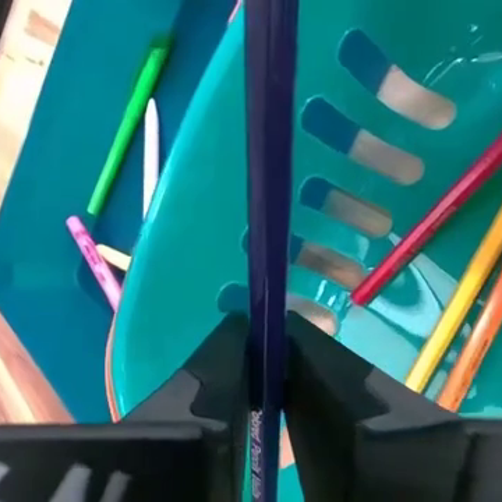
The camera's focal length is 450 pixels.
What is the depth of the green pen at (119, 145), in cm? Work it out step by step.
True size ≈ 13.0 cm
Opposite edges: (92, 213), (163, 42)
Apparent size = √((163 - 92)² + (213 - 42)²) = 185 px
Distance = focal length · true size / apparent size = 450 · 13.0 / 185 = 31.6 cm
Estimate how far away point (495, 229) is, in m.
0.166
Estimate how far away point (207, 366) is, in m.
0.075
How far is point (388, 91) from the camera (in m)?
0.194
